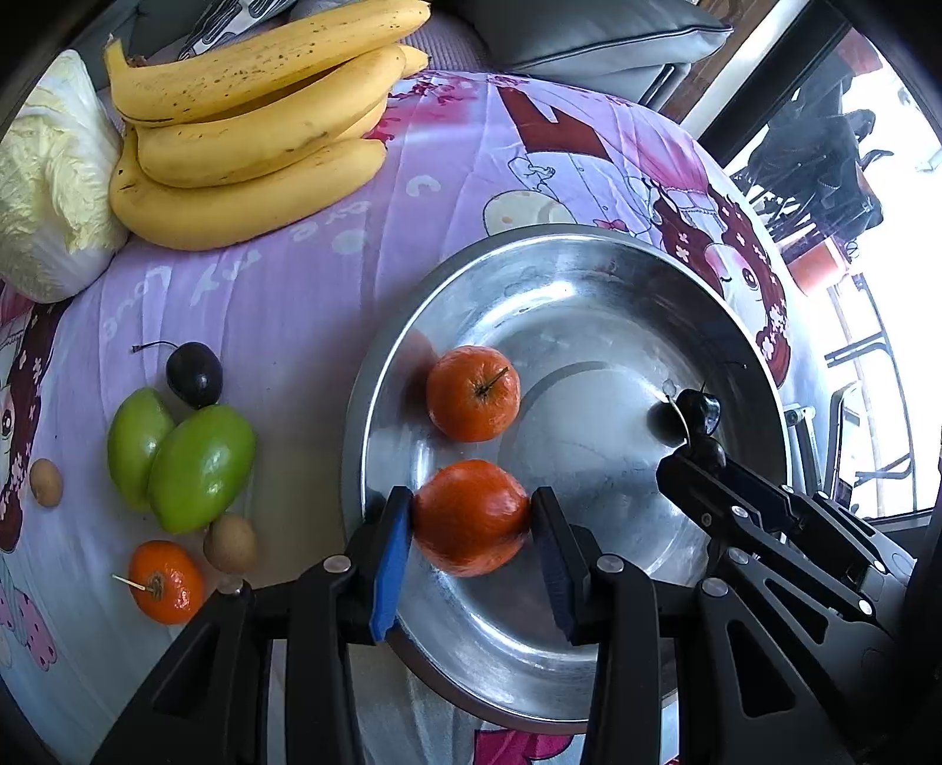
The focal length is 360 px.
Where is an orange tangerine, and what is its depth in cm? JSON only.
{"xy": [471, 515], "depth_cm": 10.3}
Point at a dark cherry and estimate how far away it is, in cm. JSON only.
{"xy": [193, 374], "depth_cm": 11.4}
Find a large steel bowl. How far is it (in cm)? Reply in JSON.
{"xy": [589, 277], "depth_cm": 17.0}
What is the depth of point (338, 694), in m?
0.042
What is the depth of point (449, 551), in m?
0.103
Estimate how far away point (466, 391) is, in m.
0.129
